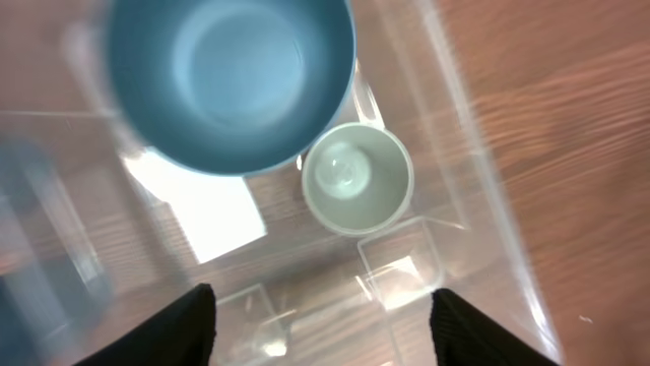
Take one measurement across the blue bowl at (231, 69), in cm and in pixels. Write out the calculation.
Real span ≈ 16.5 cm
Edges: (113, 87), (348, 87)
Apparent span = 348 - 113 = 235 px
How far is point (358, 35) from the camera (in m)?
0.30
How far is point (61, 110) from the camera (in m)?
0.30
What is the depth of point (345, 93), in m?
0.23
